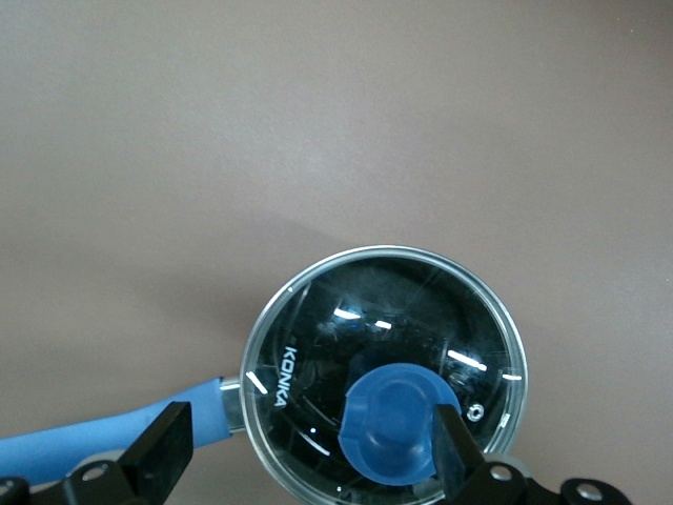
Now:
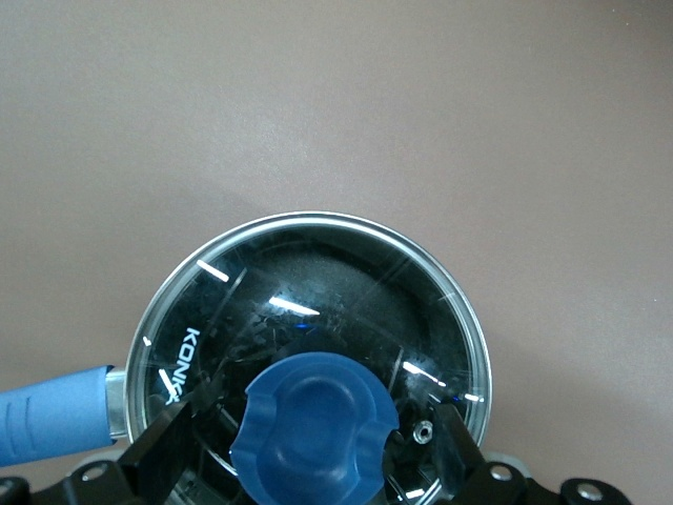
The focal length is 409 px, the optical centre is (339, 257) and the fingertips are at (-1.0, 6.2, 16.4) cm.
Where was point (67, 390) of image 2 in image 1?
[195, 398]
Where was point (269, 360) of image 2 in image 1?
[348, 364]
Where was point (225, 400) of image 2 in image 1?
[319, 399]
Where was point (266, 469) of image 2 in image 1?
[365, 450]
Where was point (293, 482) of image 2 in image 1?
[385, 457]
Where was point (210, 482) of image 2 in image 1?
[297, 455]
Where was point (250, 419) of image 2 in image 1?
[351, 414]
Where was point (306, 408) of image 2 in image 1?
[389, 403]
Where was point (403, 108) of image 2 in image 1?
[431, 131]
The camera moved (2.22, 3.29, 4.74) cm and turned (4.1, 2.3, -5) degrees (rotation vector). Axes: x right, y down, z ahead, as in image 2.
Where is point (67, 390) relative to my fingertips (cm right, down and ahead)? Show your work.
Match in image 1: (195, 398)
Lens distortion: small
Without the rotation = (195, 398) rotated by (-4.1, -2.3, 5) degrees = (158, 420)
Parallax in x = 158 - 67 = 91 px
Pixels from centre = 158 - 339 = -181 px
Depth = (focal length * move right - pixels from centre * move ahead) / parallax = (409 * 2.22 - (-181) * 4.74) / 91 = (907.98 - (-857.94)) / 91 = 1765.92 / 91 = 19.4 cm
Right of the camera: about -13.0 cm
Down from the camera: about 6.5 cm
From the fingertips = (right, down, depth) - fingertips = (-13.0, 6.5, 19.4) - (-1.0, 6.2, 16.4) = (-12.0, 0.3, 3.0) cm
Is that point where the fingertips would close? no
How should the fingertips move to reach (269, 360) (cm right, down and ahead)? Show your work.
Match in image 1: (348, 364)
Lens distortion: small
Without the rotation = (348, 364) rotated by (-4.1, -2.3, 5) degrees = (321, 396)
Parallax in x = 321 - 269 = 52 px
Pixels from centre = 321 - 339 = -18 px
Depth = (focal length * move right - pixels from centre * move ahead) / parallax = (409 * 2.22 - (-18) * 4.74) / 52 = (907.98 - (-85.32)) / 52 = 993.3 / 52 = 19.1 cm
Right of the camera = (x - centre x) * depth / focal length = (269 - 339) * 19.1 / 409 = -3.3 cm
Down from the camera = (y - centre y) * depth / focal length = (360 - 257) * 19.1 / 409 = 4.8 cm
From the fingertips = (right, down, depth) - fingertips = (-3.3, 4.8, 19.1) - (-1.0, 6.2, 16.4) = (-2.3, -1.4, 2.7) cm
Is that point where the fingertips would close? no
